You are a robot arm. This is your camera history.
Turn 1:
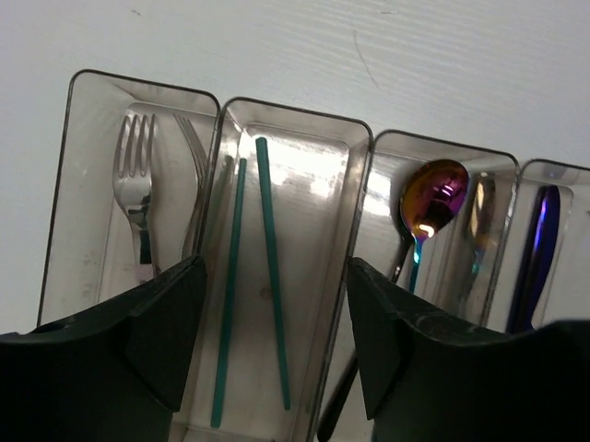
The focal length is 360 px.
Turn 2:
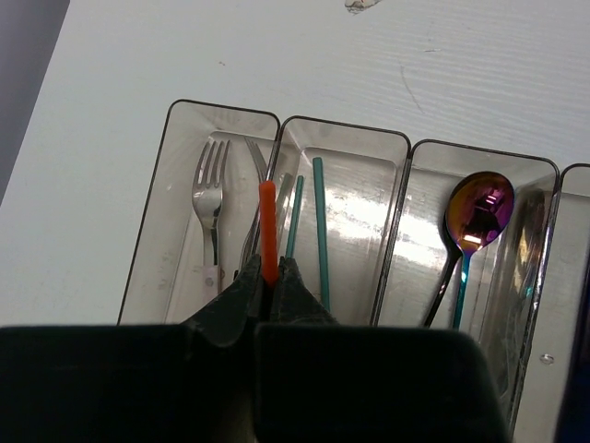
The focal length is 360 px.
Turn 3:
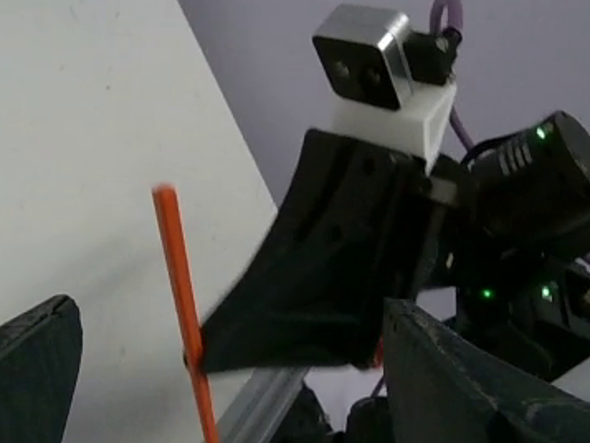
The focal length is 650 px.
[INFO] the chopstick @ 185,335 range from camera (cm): 26
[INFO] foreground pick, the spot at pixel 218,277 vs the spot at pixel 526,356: spot at pixel 526,356
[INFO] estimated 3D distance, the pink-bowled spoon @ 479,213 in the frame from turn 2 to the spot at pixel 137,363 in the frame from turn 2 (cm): 23
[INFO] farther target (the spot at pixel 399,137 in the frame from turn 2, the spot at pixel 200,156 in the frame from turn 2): spot at pixel 200,156 in the frame from turn 2
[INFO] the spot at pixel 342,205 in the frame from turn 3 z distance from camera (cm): 29
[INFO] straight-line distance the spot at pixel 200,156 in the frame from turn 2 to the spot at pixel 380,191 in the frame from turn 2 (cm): 14
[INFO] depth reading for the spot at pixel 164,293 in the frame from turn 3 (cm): 54
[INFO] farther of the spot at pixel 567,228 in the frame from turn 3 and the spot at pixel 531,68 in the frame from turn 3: spot at pixel 531,68 in the frame from turn 3
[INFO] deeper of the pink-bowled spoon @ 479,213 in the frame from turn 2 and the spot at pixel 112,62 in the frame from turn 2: spot at pixel 112,62 in the frame from turn 2
